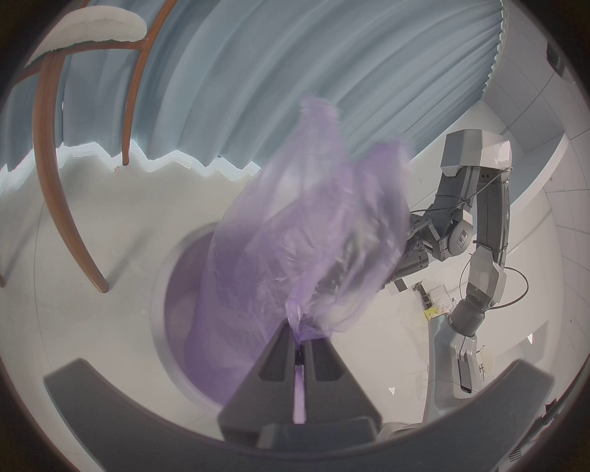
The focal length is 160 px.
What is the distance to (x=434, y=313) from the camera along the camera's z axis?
1.611m

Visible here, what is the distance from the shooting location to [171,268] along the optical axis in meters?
0.330

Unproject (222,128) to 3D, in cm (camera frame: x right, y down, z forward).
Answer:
(-25.4, -37.9, 46.0)

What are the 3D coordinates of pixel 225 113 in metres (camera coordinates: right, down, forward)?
(-0.235, -0.415, 0.421)

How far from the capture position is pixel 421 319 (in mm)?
1489

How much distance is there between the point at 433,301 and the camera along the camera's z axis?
5.884 ft

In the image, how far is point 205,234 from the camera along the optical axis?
44.6 cm

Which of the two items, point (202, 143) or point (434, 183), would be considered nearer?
point (202, 143)

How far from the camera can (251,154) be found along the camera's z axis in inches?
25.63

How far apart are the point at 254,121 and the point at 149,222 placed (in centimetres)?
52.9

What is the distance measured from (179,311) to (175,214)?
28.3cm

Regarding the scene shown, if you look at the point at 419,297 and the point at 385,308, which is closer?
the point at 385,308

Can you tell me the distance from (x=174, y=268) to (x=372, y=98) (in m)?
1.141

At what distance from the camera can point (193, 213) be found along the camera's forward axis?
0.452m

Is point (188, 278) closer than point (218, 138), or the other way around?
point (188, 278)

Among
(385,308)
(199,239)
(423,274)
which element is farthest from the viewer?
(423,274)

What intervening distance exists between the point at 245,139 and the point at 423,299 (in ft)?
9.864

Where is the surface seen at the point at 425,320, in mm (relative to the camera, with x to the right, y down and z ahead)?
(1748, 1113, 1610)

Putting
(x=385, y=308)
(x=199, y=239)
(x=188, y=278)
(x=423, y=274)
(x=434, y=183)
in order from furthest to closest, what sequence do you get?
(x=434, y=183) → (x=423, y=274) → (x=385, y=308) → (x=199, y=239) → (x=188, y=278)

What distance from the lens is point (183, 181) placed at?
485 millimetres

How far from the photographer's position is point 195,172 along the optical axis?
54.6 centimetres

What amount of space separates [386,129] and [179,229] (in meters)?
1.443

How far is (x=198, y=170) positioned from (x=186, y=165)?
0.054 metres
